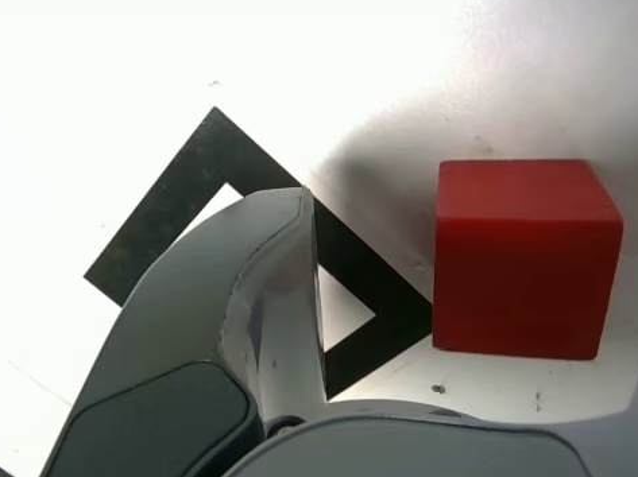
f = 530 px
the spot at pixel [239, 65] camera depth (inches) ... 6.1
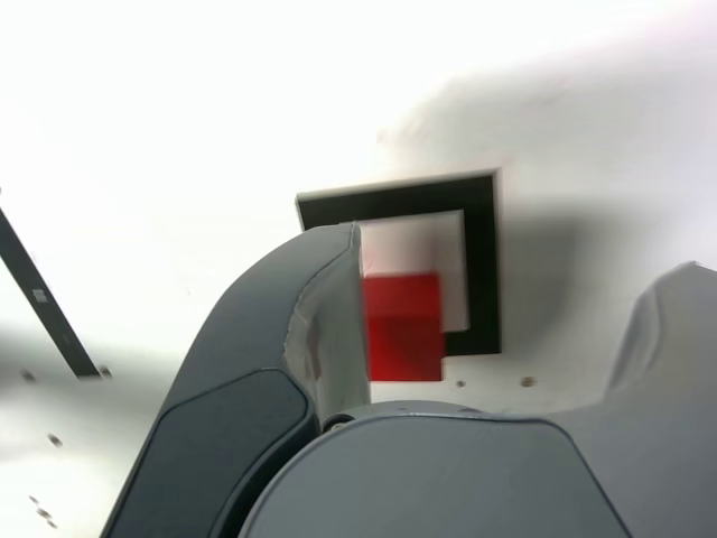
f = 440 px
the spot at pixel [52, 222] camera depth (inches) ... 9.6
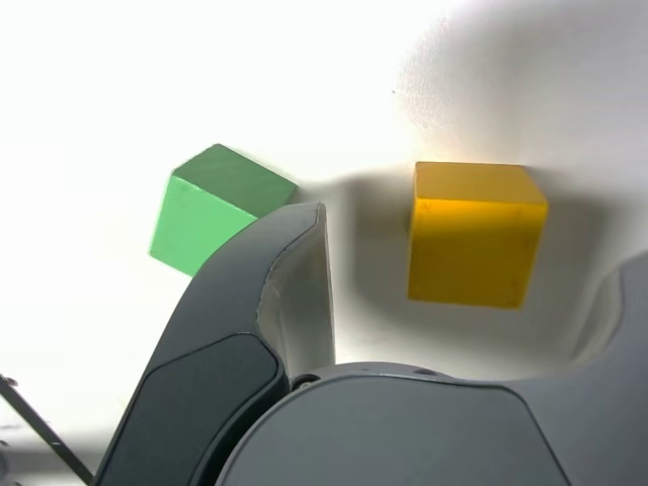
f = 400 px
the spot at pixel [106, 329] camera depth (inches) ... 9.8
